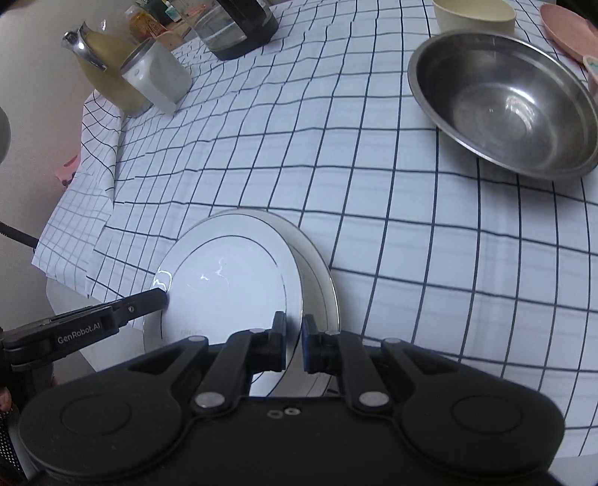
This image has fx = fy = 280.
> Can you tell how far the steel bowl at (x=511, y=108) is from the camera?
About 18.8 centimeters
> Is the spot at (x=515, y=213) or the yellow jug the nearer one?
The spot at (x=515, y=213)
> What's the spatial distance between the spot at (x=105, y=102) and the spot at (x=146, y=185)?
About 48.9 centimeters
